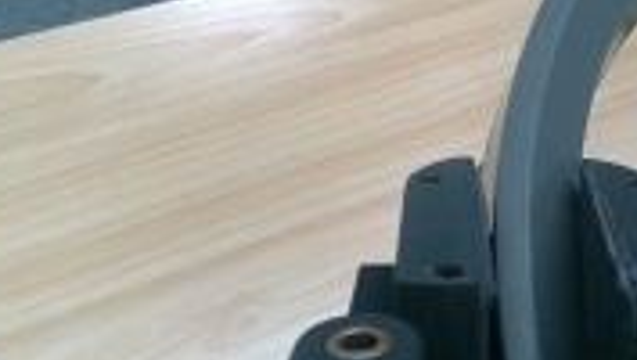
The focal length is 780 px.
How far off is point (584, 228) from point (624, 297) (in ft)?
0.06

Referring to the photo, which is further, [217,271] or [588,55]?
[217,271]

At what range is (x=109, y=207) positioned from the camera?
42.4 centimetres

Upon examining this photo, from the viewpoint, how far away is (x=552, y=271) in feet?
0.30

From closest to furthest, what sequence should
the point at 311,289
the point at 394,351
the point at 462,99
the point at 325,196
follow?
the point at 394,351, the point at 311,289, the point at 325,196, the point at 462,99

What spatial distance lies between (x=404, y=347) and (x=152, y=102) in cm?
39.9

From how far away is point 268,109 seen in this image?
0.46 metres

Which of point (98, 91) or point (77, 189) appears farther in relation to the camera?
point (98, 91)

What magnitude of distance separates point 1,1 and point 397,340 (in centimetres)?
133.6

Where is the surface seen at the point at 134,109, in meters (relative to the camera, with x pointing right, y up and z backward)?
(-0.095, 0.036, -0.455)

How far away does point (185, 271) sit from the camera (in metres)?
0.41

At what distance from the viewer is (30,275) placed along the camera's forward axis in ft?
1.32

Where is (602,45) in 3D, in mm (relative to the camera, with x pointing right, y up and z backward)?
(41, 20, -109)

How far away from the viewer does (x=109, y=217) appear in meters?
0.42

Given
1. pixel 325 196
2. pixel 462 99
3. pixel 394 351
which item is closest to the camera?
pixel 394 351

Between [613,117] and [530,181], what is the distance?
0.41 m

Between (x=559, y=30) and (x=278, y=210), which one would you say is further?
(x=278, y=210)

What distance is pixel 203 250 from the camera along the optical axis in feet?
1.35

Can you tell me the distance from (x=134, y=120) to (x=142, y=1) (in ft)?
2.99

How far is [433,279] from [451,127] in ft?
1.27

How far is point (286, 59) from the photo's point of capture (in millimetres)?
477

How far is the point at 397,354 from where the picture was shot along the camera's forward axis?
7.2 centimetres

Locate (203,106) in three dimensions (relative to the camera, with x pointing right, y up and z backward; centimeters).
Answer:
(-6.0, 3.9, -45.8)
